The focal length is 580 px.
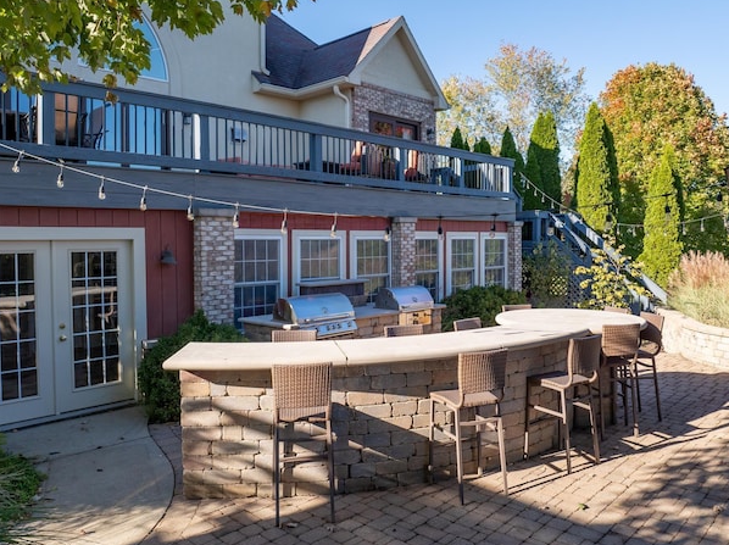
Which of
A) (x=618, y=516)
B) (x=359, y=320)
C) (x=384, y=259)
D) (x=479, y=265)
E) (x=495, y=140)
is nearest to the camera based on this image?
(x=618, y=516)

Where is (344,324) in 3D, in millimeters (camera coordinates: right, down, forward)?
(-329, 856, 9422)

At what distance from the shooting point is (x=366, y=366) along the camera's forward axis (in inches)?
207

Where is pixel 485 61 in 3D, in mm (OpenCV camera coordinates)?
(7187, -12498, 34000)

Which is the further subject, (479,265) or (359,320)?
(479,265)

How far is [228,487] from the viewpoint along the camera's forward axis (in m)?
5.16

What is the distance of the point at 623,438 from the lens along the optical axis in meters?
6.81

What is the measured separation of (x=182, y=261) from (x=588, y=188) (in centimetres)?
1607

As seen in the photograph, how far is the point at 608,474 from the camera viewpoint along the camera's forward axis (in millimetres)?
5693

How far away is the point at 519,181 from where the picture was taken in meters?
20.3

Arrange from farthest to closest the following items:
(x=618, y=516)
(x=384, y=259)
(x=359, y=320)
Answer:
(x=384, y=259) → (x=359, y=320) → (x=618, y=516)

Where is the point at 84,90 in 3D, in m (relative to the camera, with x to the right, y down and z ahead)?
(-3.64, -2.37, 7.51)

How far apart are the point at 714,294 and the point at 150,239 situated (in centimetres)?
1049

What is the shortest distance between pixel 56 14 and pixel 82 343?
442 cm

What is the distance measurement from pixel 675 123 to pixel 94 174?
81.9 feet

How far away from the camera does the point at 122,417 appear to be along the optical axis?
7.60m

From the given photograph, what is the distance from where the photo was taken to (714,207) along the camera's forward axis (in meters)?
23.1

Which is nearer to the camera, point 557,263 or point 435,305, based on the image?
point 435,305

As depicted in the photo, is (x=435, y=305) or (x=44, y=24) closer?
(x=44, y=24)

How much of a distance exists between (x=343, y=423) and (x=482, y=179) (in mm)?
10976

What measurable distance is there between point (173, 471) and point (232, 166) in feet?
16.3

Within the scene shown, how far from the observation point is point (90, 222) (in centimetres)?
769

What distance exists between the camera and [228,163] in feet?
30.1
